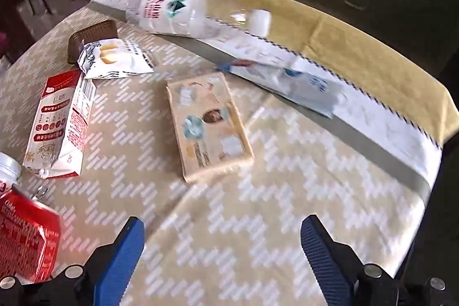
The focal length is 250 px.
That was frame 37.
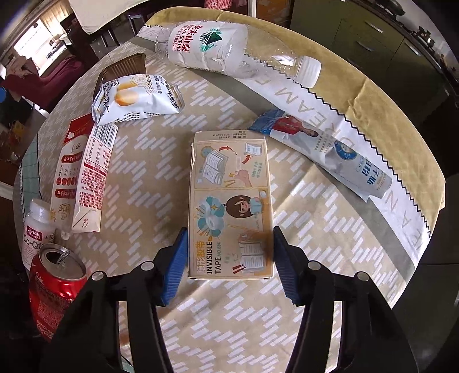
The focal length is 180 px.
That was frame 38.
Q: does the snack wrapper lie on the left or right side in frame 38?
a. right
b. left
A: a
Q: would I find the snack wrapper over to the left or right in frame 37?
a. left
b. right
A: a
